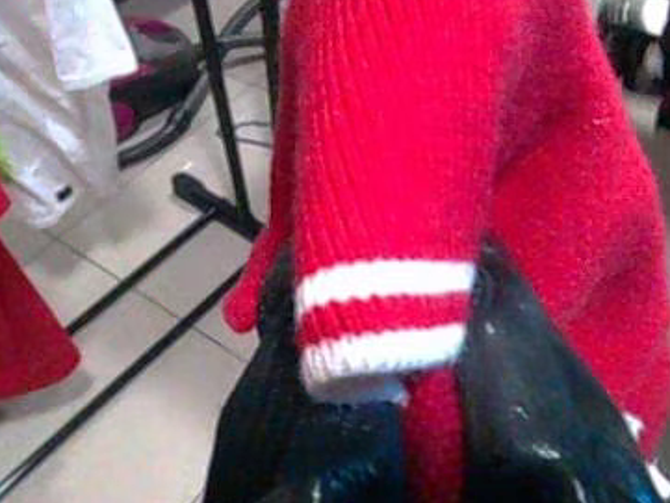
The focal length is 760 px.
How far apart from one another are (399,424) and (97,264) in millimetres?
1241

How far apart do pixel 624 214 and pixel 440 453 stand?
5.1cm

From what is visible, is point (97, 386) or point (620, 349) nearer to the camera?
point (620, 349)

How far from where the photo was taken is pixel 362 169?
60 mm

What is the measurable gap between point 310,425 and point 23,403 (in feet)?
3.691

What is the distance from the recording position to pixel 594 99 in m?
0.089

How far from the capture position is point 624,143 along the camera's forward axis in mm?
95

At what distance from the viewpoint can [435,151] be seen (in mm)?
61

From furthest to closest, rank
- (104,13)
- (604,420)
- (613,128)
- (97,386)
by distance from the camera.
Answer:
(97,386)
(104,13)
(613,128)
(604,420)

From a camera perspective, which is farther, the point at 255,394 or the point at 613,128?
the point at 613,128

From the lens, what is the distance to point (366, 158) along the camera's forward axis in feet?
0.198

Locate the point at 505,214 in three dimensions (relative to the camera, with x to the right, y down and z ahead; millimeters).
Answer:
(22, -5, 96)

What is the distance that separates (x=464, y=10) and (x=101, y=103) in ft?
2.582

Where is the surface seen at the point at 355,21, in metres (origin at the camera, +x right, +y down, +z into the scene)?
(0.002, -0.020, 0.063)

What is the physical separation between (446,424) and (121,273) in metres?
1.215

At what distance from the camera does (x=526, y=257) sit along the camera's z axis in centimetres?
9.8

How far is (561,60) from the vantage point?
79 mm

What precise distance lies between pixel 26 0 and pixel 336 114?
0.721 meters

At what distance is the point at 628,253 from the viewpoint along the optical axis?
104mm

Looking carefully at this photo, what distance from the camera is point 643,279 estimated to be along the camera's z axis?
0.112m

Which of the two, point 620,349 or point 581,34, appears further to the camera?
point 620,349

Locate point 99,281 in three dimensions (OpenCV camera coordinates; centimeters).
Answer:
(-38.1, 4.8, 121.7)

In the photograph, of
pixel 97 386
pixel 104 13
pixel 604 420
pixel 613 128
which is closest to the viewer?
pixel 604 420
